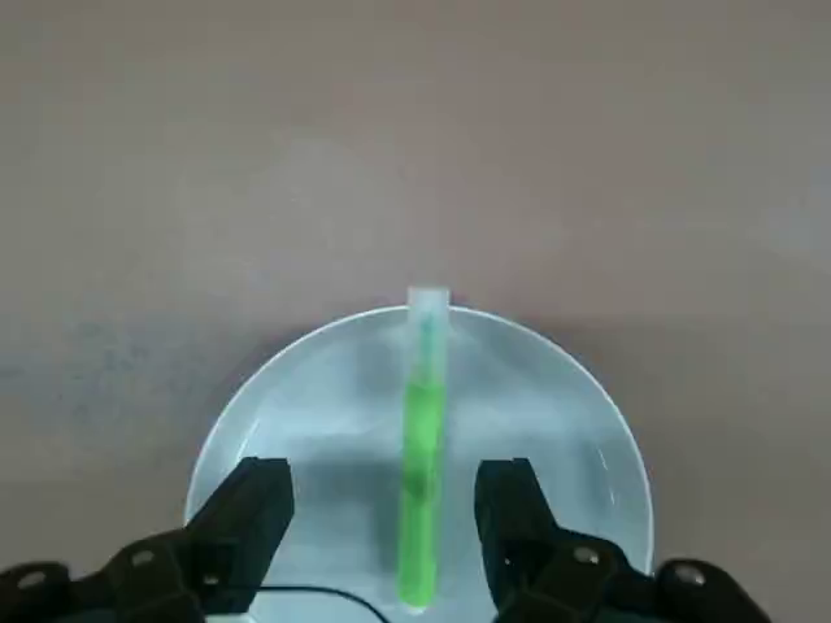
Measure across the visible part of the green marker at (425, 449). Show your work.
Physical span ~ 1.6 cm
Edges: (402, 449), (442, 450)
Span in the image = sqrt((442 - 402)**2 + (450 - 449)**2) = 40 px
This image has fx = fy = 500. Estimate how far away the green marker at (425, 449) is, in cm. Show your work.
Depth = focal length * physical span / span in the image = 500 * 1.6 / 40 = 20.0 cm
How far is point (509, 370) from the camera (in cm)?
20.8
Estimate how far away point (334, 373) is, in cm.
20.6
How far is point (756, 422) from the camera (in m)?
0.222
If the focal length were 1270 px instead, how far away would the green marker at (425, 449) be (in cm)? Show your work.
Depth = focal length * physical span / span in the image = 1270 * 1.6 / 40 = 50.8 cm
